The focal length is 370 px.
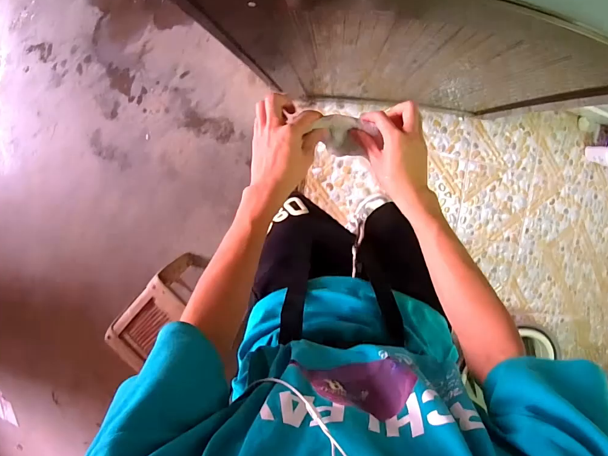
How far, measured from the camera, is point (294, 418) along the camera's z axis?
275 millimetres

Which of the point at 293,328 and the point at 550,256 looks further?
the point at 550,256

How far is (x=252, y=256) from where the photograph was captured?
451 millimetres

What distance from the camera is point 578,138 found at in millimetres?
1130

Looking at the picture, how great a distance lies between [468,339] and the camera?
39.3cm

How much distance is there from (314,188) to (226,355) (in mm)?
927

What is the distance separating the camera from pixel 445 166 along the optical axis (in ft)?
4.088

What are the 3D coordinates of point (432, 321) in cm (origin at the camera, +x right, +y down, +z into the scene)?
(20.3, 14.7, 55.2)

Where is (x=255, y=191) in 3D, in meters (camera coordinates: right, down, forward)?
(-0.061, -0.047, 0.470)

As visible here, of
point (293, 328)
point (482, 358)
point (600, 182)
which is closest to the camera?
point (482, 358)

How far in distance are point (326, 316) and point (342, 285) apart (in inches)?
3.46

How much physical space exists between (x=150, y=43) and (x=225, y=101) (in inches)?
16.11

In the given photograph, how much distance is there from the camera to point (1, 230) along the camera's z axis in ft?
4.559

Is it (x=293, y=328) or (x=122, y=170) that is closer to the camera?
(x=293, y=328)

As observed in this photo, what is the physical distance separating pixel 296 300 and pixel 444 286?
0.713ft

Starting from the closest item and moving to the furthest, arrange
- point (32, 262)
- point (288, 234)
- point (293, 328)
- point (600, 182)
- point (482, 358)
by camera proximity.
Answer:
point (482, 358)
point (293, 328)
point (288, 234)
point (600, 182)
point (32, 262)

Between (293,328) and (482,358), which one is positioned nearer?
(482,358)

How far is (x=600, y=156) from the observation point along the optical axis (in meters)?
1.043

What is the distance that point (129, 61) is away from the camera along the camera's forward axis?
123.6cm

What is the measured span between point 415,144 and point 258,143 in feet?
0.681

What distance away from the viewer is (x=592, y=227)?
3.940ft

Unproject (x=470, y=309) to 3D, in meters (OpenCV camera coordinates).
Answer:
(0.192, 0.092, 0.391)

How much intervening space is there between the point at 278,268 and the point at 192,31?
3.428 feet
